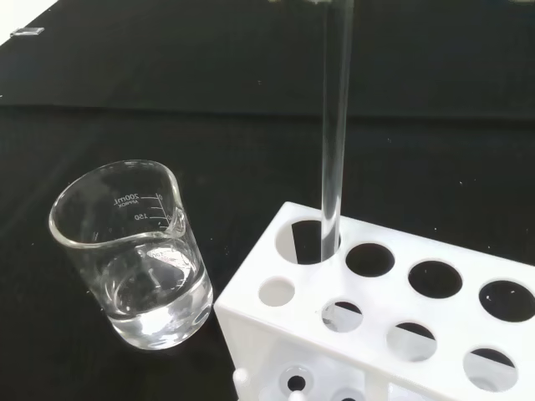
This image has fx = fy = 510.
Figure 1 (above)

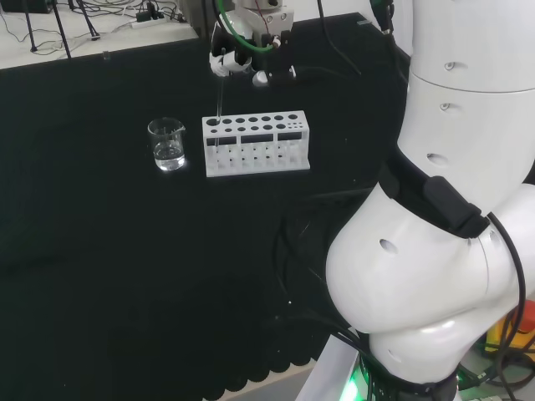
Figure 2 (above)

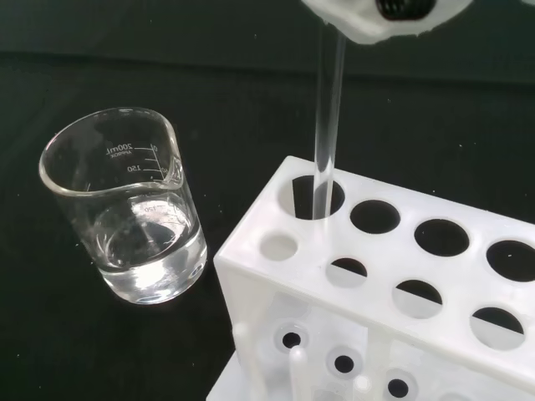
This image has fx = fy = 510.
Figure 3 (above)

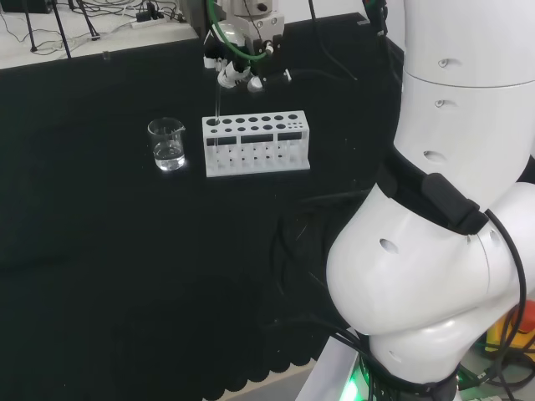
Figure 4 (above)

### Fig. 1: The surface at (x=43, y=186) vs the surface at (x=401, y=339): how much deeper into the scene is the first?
160 mm.

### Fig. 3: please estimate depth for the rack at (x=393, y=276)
201 mm.

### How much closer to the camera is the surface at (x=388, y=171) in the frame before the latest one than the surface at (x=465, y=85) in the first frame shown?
111 mm.

